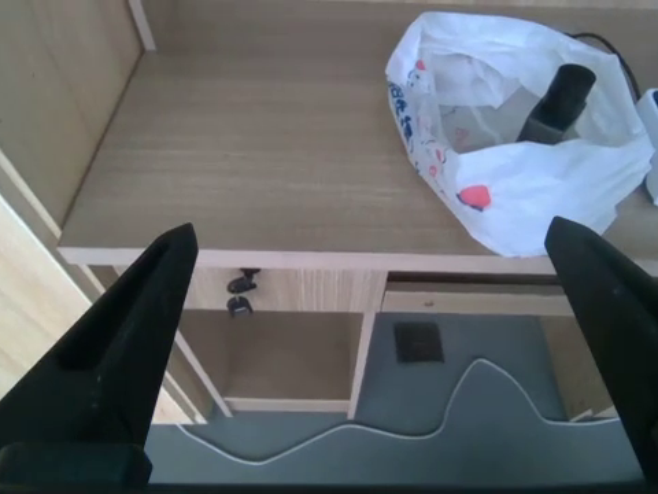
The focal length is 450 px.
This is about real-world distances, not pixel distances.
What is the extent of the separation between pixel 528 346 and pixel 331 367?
483 millimetres

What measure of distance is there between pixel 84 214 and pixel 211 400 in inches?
23.65

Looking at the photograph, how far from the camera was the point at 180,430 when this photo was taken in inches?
36.50

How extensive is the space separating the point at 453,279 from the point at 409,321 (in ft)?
1.98

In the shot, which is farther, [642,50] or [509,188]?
[642,50]

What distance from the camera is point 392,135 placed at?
0.49 meters

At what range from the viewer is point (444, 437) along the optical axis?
93.9 cm

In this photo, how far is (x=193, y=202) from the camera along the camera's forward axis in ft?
1.42

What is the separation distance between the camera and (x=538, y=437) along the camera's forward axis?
0.94 m

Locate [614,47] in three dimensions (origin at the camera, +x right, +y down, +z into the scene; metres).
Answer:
(0.390, -0.271, 0.619)

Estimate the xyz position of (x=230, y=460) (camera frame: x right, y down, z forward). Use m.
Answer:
(-0.192, 0.428, 0.900)

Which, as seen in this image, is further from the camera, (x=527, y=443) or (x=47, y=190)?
(x=527, y=443)

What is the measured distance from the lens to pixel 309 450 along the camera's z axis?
0.92 metres

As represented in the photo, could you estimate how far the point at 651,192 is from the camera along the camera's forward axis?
17.65 inches

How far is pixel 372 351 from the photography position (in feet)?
3.41

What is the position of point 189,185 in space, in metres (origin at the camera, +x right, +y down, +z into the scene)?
(-0.134, -0.058, 0.446)

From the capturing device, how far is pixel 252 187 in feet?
1.46

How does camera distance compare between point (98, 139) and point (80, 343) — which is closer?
point (80, 343)

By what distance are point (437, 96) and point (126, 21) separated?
1.222 feet

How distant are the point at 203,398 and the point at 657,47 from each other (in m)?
0.92

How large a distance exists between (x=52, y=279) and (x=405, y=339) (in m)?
0.78

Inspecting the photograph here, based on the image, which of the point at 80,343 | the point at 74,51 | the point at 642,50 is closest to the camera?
the point at 80,343

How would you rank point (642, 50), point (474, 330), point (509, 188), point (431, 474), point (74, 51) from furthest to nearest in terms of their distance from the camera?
1. point (474, 330)
2. point (431, 474)
3. point (642, 50)
4. point (74, 51)
5. point (509, 188)
